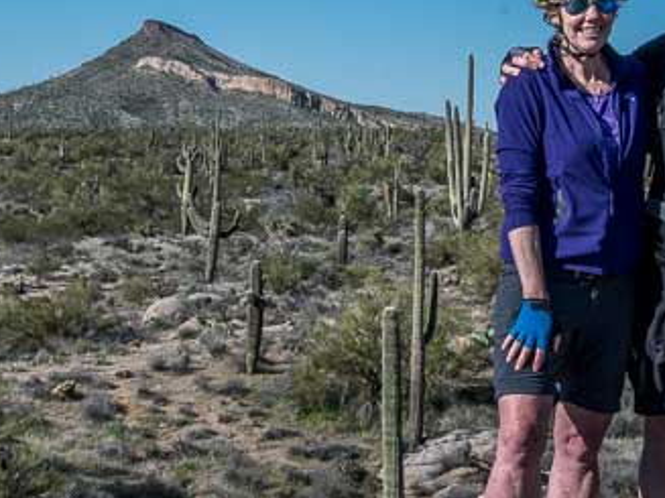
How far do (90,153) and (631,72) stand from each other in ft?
153

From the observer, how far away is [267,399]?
13.9m

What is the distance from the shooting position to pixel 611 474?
10.9 m

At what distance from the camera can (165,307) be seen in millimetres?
18489

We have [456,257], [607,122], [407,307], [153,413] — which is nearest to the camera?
[607,122]

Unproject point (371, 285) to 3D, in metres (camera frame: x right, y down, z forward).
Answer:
(0.63, 0.60, 20.67)

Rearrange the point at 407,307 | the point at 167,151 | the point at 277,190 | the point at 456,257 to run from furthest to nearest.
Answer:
the point at 167,151 → the point at 277,190 → the point at 456,257 → the point at 407,307

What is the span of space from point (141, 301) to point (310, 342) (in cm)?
483

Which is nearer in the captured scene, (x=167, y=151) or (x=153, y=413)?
(x=153, y=413)

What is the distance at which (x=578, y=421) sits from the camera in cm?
398

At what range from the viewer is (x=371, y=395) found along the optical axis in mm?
13485

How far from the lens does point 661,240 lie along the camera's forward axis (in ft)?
12.9

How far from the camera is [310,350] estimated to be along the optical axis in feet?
47.3

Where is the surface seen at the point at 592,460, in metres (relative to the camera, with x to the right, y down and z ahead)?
(0.83, 0.67, 4.04)

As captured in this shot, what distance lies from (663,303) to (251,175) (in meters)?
36.2

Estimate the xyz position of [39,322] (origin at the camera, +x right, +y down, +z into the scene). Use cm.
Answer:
(-393, 98, 1664)

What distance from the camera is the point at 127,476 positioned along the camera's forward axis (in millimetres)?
11138

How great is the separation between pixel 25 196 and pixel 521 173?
107 ft

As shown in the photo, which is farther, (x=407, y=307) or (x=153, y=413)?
(x=407, y=307)

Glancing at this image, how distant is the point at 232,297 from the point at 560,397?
52.8 feet

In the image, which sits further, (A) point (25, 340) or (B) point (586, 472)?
(A) point (25, 340)

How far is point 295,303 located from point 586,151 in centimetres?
1559

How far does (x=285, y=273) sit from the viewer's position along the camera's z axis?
20781 mm
